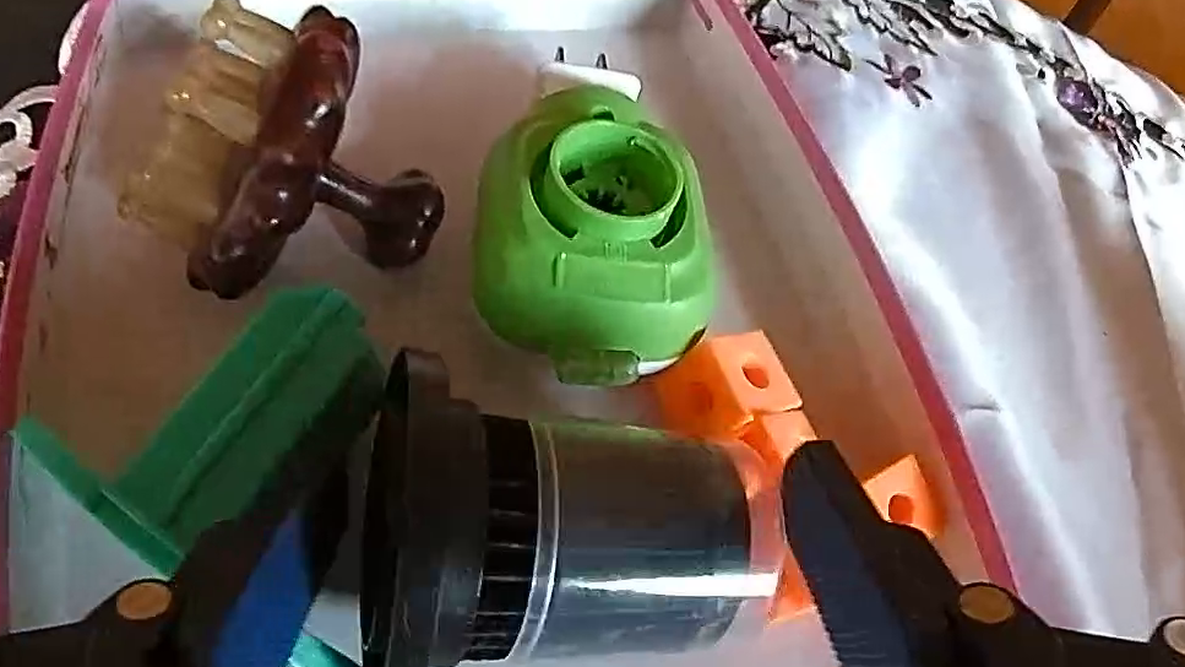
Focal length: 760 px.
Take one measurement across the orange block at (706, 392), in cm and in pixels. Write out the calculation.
Physical span ≈ 2.8 cm
Endpoints: (661, 412), (778, 361)
Span in pixels = sqrt((778 - 661)^2 + (412 - 361)^2) = 128 px
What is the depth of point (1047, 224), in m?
0.252
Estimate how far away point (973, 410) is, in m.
0.186
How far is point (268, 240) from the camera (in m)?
0.136
